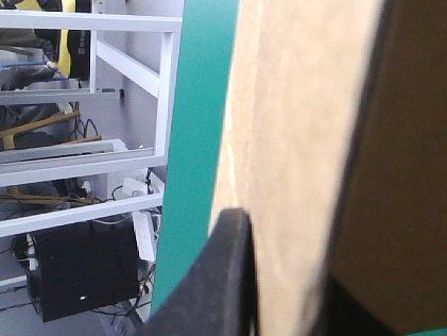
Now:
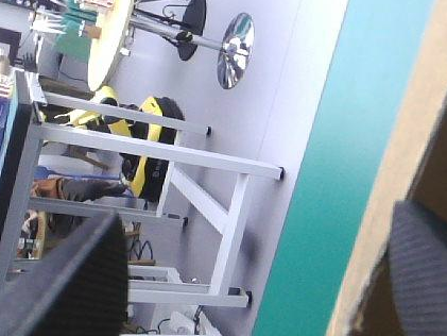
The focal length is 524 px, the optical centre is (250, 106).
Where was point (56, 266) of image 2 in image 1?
on the gripper
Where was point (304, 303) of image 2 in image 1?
[209, 131]
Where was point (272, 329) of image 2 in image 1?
[184, 164]
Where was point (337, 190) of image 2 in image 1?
[225, 1]
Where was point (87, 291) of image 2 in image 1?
on the gripper
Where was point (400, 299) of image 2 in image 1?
on the gripper
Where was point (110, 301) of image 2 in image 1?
on the gripper
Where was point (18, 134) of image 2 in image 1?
out of view
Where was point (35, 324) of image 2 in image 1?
on the gripper
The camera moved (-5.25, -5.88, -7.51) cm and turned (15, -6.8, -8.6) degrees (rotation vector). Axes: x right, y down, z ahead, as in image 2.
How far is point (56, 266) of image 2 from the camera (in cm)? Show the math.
Match in image 1: it moves with the camera, so can't triangulate
Depth by eye ~ 9.0 cm
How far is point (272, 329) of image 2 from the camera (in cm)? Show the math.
Match in image 1: (184, 164)
Lens distortion: small
Without the rotation = (184, 164) rotated by (-15, 6.8, 8.6) degrees = (225, 302)
Disparity in x = 225 - 272 = -47 px
Pixels from centre = 225 - 250 = -25 px
Depth = (focal length * move right - pixels from centre * move ahead) / disparity = (524 * (-5.25) - (-25) * (-7.51)) / (-47) = (-2751 - 187.75) / (-47) = -2938.75 / (-47) = 62.5 cm
